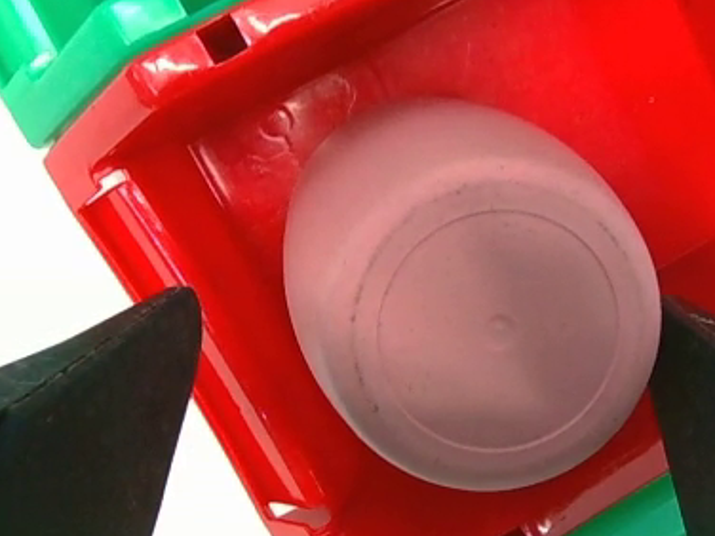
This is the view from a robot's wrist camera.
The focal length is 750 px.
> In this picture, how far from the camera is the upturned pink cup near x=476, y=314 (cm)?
10.8 cm
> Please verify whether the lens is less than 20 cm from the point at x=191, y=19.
yes
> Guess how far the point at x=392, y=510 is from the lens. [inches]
7.0 in
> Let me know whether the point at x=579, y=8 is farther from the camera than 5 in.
yes
